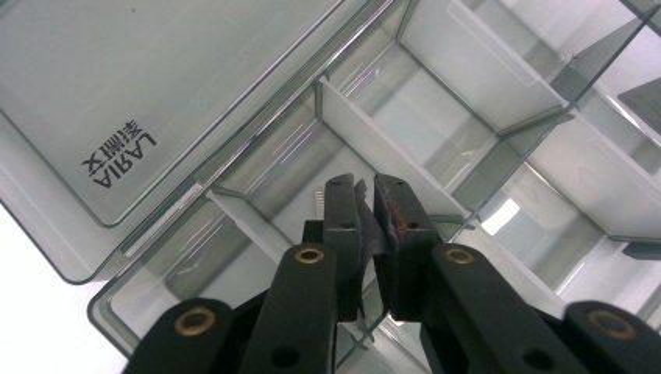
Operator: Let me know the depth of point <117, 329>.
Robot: 0.099 m
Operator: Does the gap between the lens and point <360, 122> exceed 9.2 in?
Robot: no
